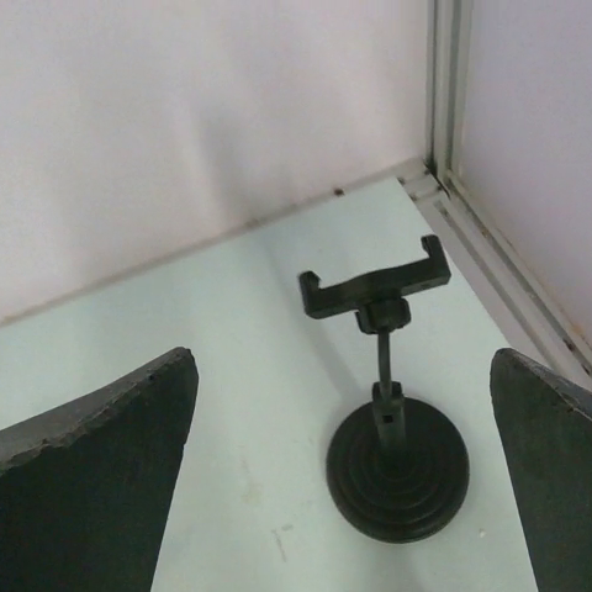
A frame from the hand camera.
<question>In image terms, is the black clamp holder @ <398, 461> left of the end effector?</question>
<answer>No</answer>
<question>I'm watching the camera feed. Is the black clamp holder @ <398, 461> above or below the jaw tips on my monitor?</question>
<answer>Below</answer>
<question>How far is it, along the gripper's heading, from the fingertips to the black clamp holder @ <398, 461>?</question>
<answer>0.074 meters</answer>
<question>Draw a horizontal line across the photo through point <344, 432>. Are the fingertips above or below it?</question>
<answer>Above</answer>
